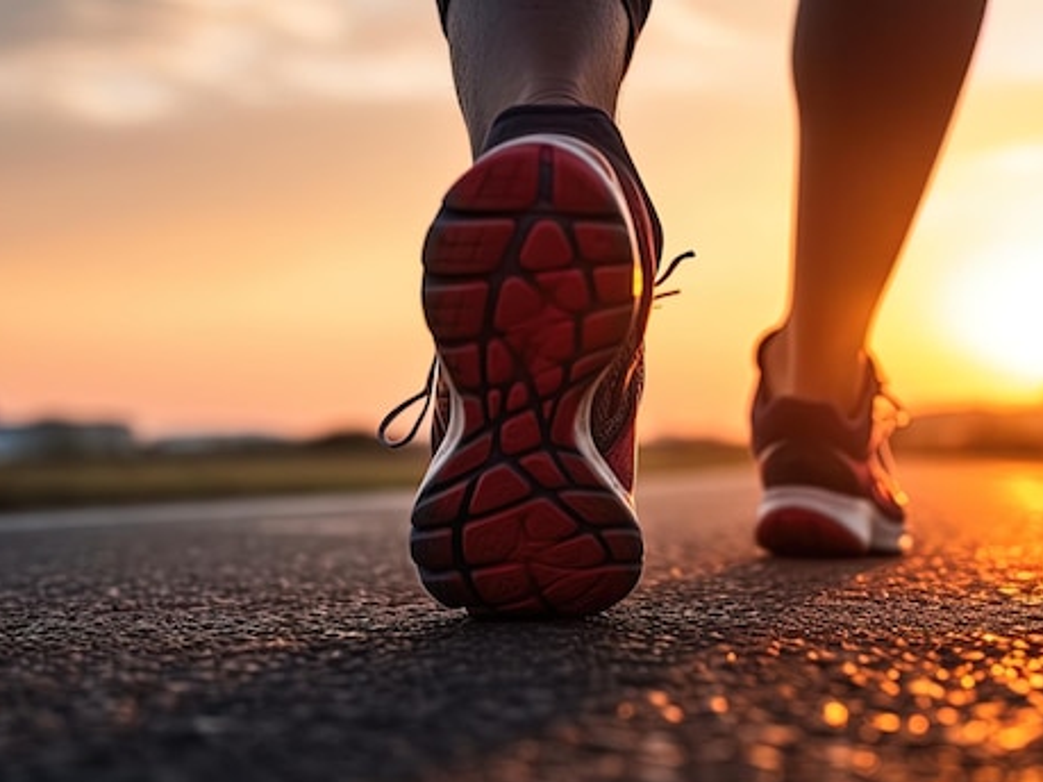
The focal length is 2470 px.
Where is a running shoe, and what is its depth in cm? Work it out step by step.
Location: (537, 380)
Opposite edges: (523, 612), (551, 135)
Size in pixels = √((551 − 523)² + (612 − 135)²) = 478 px
Physical size ≈ 25.0 cm
Distance from the camera = focal length × physical size ÷ size in pixels = 2470 × 25.0 ÷ 478 = 129.2 cm
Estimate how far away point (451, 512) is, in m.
1.29
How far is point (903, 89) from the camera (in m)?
1.70
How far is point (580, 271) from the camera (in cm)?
128.9
